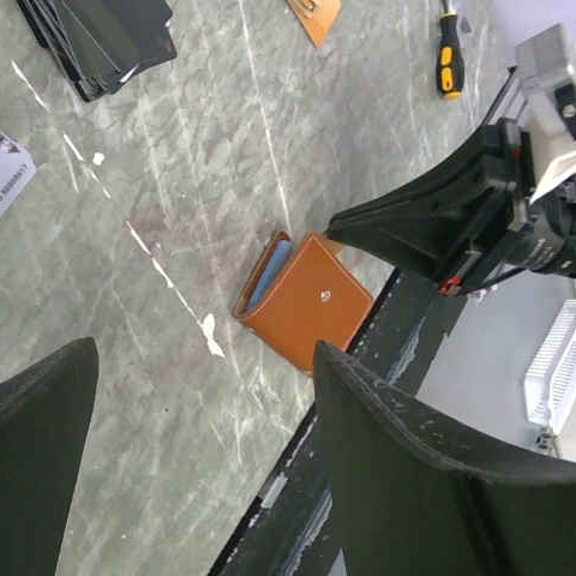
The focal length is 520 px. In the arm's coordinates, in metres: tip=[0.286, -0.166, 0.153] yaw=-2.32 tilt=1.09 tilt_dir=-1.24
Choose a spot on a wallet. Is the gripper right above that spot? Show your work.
Wallet: pixel (306, 303)
Spot straight below the gripper: (19, 325)
Error right in the picture ≈ 0.192 m
Error up in the picture ≈ 0.012 m
Picture right, in the arm's axes = (cos(yaw), sin(yaw)) = (cos(-2.32), sin(-2.32)) = (-0.681, -0.732)
Picture up, in the arm's axes = (-sin(yaw), cos(yaw)) = (0.732, -0.681)
Move = error right * picture right + error up * picture up = 0.192 * (-0.681, -0.732) + 0.012 * (0.732, -0.681) = (-0.122, -0.149) m
Goal = tip + move = (0.286, -0.166) + (-0.122, -0.149) = (0.164, -0.315) m
Length of the move = sqrt((-0.122)^2 + (-0.149)^2) = 0.193 m
Lined up (within 0.02 m)? 0.193 >= 0.02, so no
